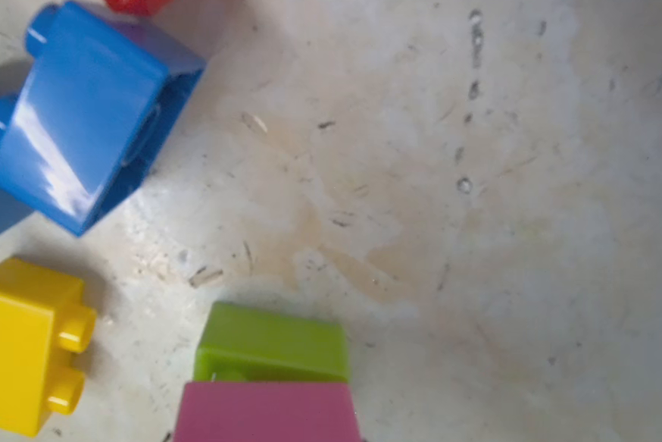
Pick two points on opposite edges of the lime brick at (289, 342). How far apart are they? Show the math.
Physical size ≈ 3.2 cm
Edge pixels: (200, 341), (347, 344)
Apparent size = √((347 - 200)² + (344 - 341)²) = 147 px
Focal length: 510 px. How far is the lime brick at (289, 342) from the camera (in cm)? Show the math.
Depth = focal length · physical size / apparent size = 510 · 3.2 / 147 = 11.1 cm
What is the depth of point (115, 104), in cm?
8.1
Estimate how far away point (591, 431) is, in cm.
11.9
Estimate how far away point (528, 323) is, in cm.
11.4
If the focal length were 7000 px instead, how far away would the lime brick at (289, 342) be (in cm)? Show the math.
Depth = focal length · physical size / apparent size = 7000 · 3.2 / 147 = 152.4 cm
